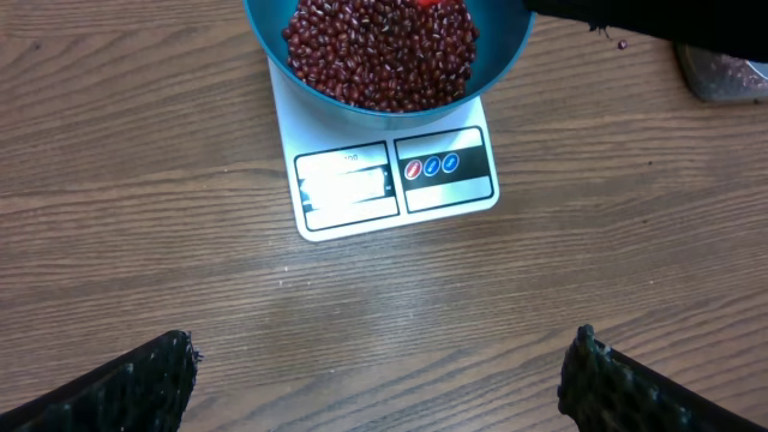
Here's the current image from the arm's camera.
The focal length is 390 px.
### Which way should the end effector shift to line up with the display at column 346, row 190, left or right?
Left

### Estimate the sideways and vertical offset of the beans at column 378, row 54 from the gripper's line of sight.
0.4 cm left; 5.5 cm up

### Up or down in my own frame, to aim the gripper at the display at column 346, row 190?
Down

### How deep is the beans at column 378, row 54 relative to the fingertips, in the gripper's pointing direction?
21.1 cm

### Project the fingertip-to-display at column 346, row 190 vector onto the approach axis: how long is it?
19.2 cm

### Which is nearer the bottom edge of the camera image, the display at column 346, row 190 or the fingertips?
The fingertips

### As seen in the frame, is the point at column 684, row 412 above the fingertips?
No

